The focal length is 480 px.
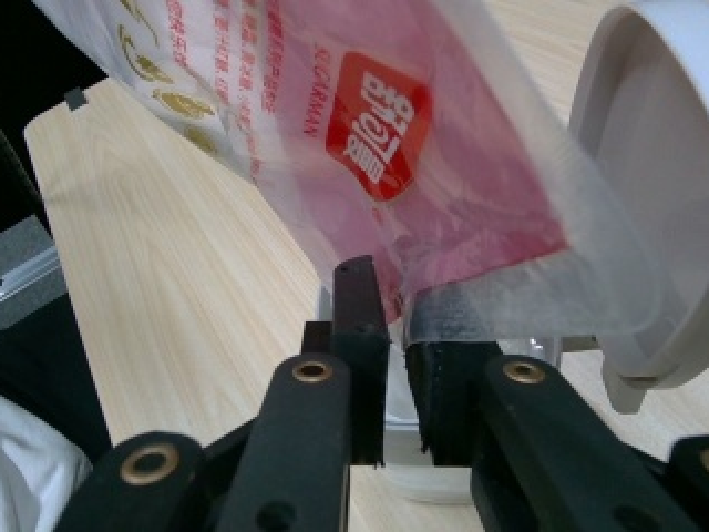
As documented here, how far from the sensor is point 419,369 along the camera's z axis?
0.277 ft

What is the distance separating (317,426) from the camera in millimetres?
61

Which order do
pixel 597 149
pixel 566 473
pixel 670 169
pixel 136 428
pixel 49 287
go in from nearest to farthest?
pixel 566 473 → pixel 670 169 → pixel 597 149 → pixel 136 428 → pixel 49 287

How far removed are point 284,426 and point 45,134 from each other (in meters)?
0.575

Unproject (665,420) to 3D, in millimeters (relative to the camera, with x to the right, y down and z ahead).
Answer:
(138, 68, 214)

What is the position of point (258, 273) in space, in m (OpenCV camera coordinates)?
(-0.064, 0.005, 0.320)

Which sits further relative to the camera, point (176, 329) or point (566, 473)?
point (176, 329)

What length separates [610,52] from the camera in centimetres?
11.7

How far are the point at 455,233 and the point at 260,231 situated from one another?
0.269m

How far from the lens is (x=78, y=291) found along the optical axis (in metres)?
0.350

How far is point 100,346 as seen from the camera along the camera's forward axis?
1.027 feet

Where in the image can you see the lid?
[696, 189]

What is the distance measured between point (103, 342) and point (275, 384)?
0.958 ft

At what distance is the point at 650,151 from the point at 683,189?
1.6cm

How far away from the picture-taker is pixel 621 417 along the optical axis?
0.717 ft

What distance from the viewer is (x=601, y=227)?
7.5 centimetres

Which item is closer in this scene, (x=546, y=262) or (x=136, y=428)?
(x=546, y=262)

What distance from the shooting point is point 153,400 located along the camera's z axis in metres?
0.279

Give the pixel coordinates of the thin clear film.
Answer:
(497, 304)
